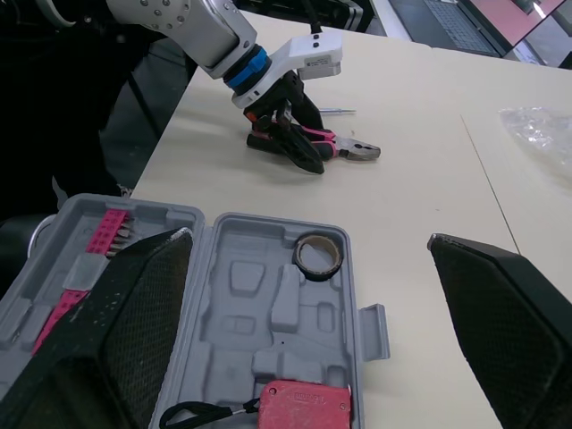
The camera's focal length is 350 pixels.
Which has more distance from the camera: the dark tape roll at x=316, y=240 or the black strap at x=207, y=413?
the dark tape roll
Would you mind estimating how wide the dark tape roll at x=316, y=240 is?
4.3 centimetres
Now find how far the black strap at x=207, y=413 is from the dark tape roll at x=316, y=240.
15.7 centimetres
